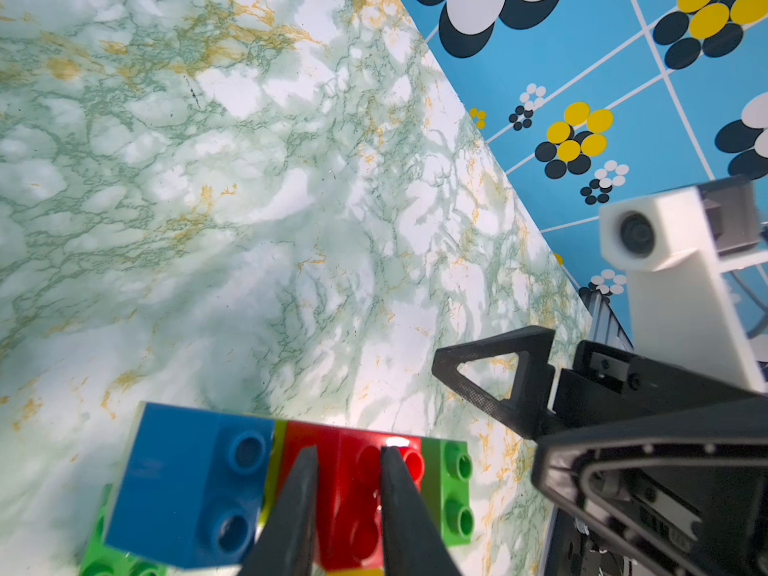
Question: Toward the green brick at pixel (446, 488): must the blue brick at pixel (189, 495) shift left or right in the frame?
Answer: right

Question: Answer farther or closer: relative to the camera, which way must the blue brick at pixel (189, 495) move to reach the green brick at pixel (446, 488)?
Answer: farther

